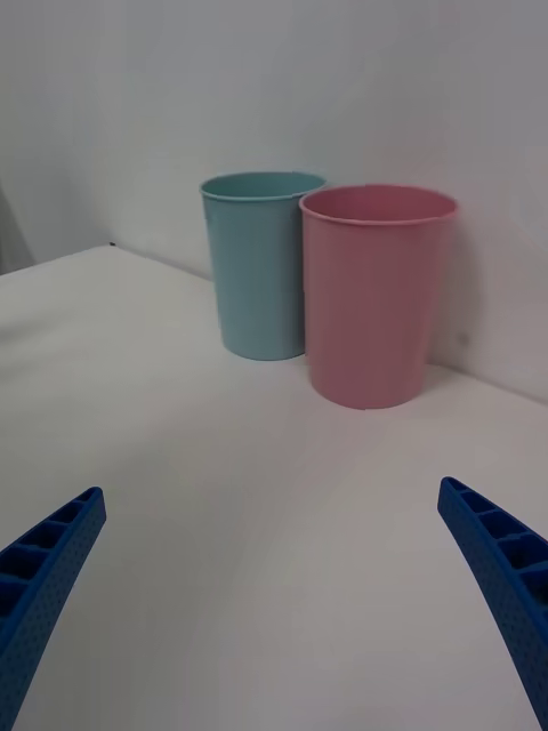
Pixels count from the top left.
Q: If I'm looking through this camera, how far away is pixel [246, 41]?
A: 60.5 cm
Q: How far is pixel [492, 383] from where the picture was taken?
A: 56.6 cm
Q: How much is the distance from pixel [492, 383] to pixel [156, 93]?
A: 72.1 cm
